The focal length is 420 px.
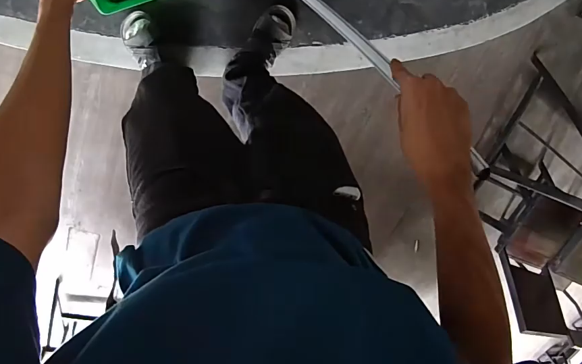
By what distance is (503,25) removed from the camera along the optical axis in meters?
1.316

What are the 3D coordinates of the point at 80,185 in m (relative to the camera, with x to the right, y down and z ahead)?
(-0.928, 0.013, 1.686)

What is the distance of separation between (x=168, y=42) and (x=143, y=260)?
90.3 cm

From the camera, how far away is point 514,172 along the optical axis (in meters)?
1.857

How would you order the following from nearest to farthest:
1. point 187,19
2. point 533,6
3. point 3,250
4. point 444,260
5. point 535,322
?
point 3,250 → point 444,260 → point 187,19 → point 533,6 → point 535,322

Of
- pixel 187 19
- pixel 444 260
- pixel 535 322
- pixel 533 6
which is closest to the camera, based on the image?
pixel 444 260

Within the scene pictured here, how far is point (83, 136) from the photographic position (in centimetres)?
156.3

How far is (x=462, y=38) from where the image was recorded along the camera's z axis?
1313mm

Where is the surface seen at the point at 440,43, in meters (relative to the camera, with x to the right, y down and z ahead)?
(0.507, -0.456, 1.275)

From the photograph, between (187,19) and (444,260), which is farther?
(187,19)

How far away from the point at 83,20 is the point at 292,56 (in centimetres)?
63.2

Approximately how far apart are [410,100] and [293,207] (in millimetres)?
175

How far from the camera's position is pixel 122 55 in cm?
108.4

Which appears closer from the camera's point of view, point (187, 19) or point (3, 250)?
point (3, 250)

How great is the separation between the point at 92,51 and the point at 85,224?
3.439 feet

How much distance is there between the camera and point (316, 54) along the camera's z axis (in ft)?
4.024

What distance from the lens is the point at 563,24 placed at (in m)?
1.734

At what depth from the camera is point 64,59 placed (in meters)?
0.337

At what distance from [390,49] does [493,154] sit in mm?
1042

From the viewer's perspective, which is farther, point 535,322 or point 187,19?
point 535,322

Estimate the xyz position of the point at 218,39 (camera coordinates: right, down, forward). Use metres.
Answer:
(-0.205, -0.419, 1.158)

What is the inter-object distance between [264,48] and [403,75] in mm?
785

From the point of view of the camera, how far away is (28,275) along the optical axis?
20.7 centimetres
